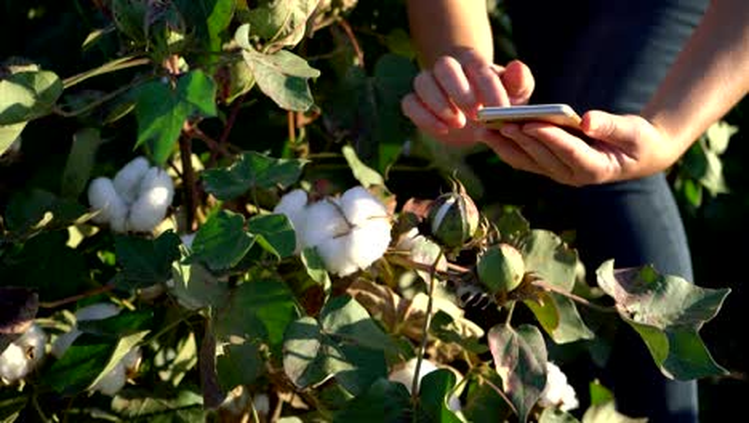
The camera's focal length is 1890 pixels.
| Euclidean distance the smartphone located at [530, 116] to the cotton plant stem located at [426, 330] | 20 cm |
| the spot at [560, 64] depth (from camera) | 188 cm |
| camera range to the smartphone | 151 cm |
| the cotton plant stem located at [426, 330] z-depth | 145 cm |
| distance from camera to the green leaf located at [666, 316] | 146 cm |
